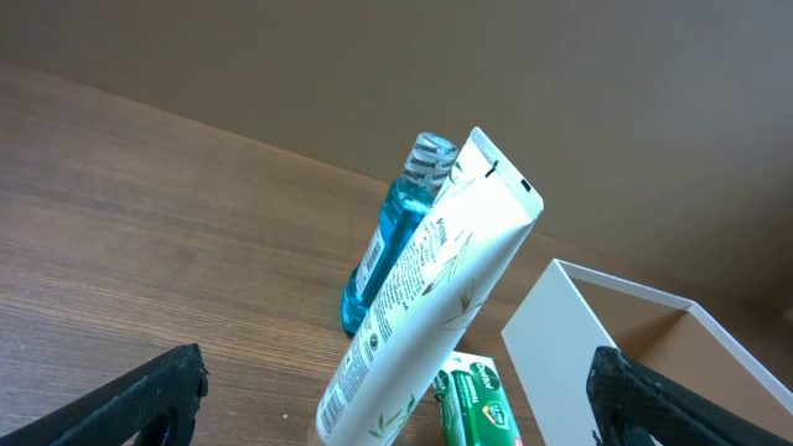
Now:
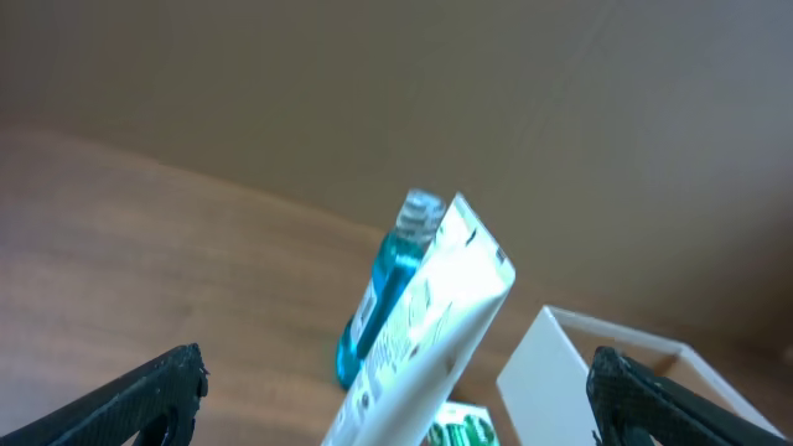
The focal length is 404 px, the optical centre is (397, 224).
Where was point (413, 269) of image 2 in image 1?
[422, 214]
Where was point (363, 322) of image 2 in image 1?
[369, 269]
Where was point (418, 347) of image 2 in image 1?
[431, 286]
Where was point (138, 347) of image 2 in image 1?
[139, 290]
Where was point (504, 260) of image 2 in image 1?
[530, 190]
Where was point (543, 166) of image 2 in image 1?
[557, 117]
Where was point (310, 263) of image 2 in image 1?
[314, 212]
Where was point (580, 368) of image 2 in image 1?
[591, 319]
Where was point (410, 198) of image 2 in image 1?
[420, 141]
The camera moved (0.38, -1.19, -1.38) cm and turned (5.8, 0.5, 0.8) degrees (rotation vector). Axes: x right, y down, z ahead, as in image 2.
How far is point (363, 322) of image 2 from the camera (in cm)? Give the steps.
Match in image 1: (369, 269)
Lens distortion: small
Corrected for the turn = (369, 269) rotated by (-5.8, -0.5, -0.8) degrees = (366, 311)
Disparity in y = 311 - 322 = -11 px
Pixels from centre = 311 - 224 = 87 px
Depth = (focal length * move down - pixels from centre * move ahead) / disparity = (404 * (-1.19) - 87 * (-1.38)) / (-11) = (-480.76 - (-120.06)) / (-11) = -360.7 / (-11) = 32.8 cm
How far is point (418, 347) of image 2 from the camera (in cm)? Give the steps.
Match in image 1: (431, 286)
Lens distortion: small
Corrected for the turn = (431, 286) rotated by (-5.8, -0.5, -0.8) degrees = (429, 328)
Disparity in y = 328 - 347 = -19 px
Pixels from centre = 328 - 224 = 104 px
Depth = (focal length * move down - pixels from centre * move ahead) / disparity = (404 * (-1.19) - 104 * (-1.38)) / (-19) = (-480.76 - (-143.52)) / (-19) = -337.24 / (-19) = 17.7 cm
